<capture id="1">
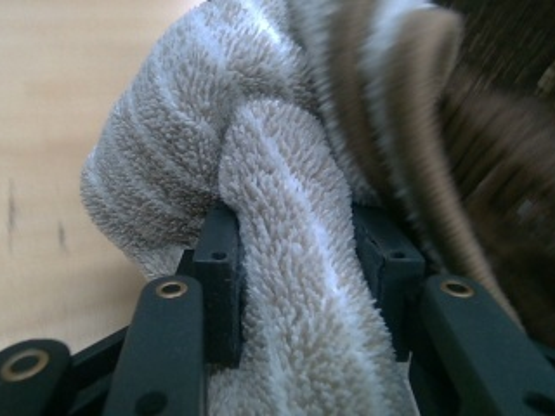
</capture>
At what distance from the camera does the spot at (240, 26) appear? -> ~9.5 cm
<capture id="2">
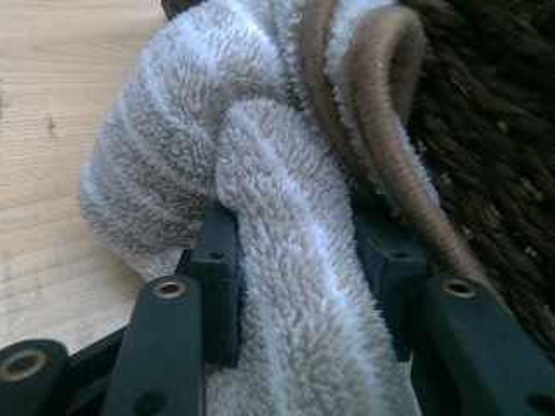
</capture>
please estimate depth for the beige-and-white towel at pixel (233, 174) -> ~9.0 cm
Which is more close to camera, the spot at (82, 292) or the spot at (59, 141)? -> the spot at (82, 292)
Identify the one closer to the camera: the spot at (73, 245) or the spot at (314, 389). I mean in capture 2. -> the spot at (314, 389)
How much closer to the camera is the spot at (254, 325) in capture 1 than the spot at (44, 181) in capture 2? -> 6.9 cm
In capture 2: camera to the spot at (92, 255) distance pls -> ~13.7 cm
